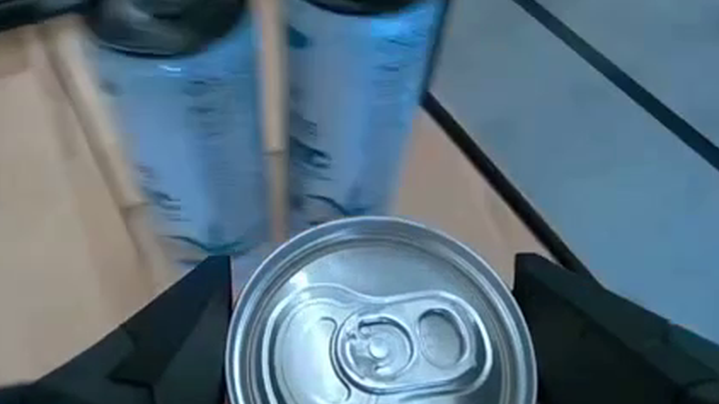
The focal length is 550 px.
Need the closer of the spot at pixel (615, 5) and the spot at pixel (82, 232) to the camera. The spot at pixel (82, 232).
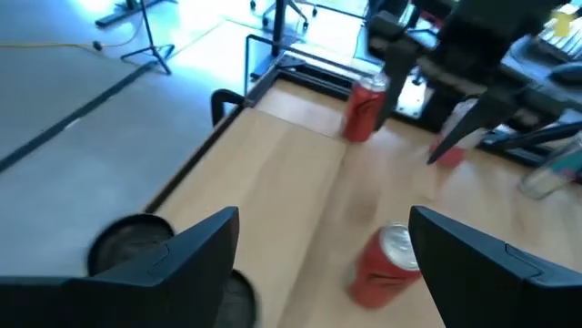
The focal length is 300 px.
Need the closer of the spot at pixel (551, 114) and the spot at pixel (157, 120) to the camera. The spot at pixel (551, 114).
